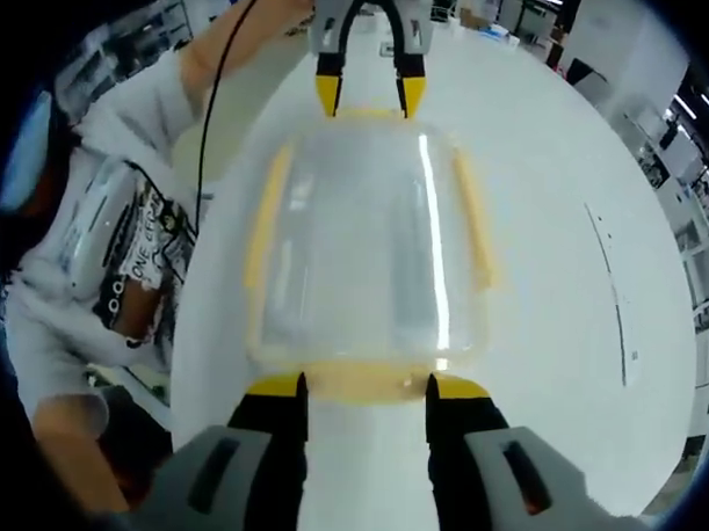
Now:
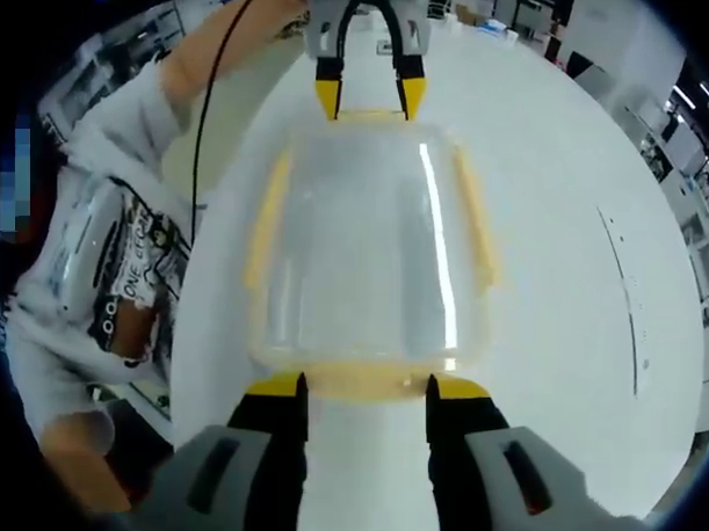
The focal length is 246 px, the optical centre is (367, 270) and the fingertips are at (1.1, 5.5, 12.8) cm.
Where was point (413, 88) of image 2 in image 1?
[413, 87]
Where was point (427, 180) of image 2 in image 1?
[426, 179]
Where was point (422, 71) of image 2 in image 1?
[423, 70]
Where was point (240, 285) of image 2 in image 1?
[240, 284]
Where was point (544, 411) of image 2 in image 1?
[541, 410]
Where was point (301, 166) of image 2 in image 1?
[300, 162]
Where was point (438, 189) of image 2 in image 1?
[436, 189]
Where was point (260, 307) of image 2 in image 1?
[259, 306]
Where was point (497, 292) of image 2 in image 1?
[494, 294]
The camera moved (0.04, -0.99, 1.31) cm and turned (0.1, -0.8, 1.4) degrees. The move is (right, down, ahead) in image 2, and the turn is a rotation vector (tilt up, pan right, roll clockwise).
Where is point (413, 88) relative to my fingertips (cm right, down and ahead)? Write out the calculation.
Same point in image 1: (413, 87)
Lens distortion: too large to triangulate
Depth by eye: about 16.4 cm
Right of the camera: about 3.9 cm
Down from the camera: about -15.5 cm
Offset = (right, down, depth) - fingertips = (3.9, -15.5, 16.4) - (1.1, 5.5, 12.8) = (2.8, -21.0, 3.6) cm
Is that point where the fingertips would close? no
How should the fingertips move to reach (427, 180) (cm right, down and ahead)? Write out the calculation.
Same point in image 1: (426, 179)
Lens distortion: small
Corrected for the turn = (426, 179) rotated by (-0.1, 0.8, -1.4) degrees = (427, 178)
Shift in y = 178 - 180 = -2 px, too small to triangulate
Depth by eye: about 25.5 cm
Right of the camera: about 6.7 cm
Down from the camera: about -10.1 cm
Offset = (right, down, depth) - fingertips = (6.7, -10.1, 25.5) - (1.1, 5.5, 12.8) = (5.6, -15.6, 12.7) cm
Is that point where the fingertips would close? no
